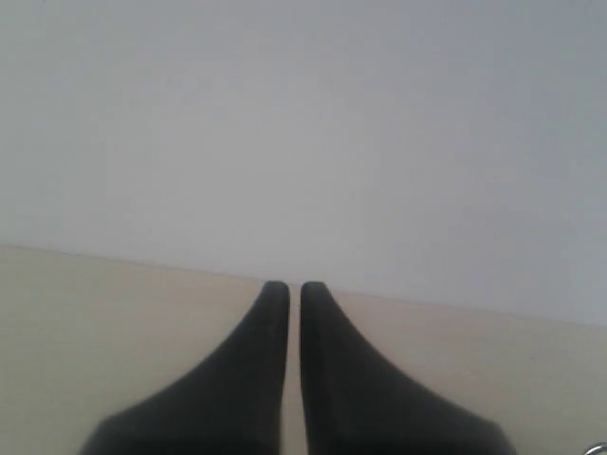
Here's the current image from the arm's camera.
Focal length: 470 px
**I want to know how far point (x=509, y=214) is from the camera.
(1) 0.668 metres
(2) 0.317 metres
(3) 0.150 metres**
(1) 0.668 metres

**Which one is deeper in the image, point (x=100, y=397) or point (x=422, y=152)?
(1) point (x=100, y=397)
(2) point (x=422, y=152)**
(2) point (x=422, y=152)

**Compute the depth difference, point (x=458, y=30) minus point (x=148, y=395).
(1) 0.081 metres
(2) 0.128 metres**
(2) 0.128 metres

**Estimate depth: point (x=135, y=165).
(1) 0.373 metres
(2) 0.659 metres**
(2) 0.659 metres

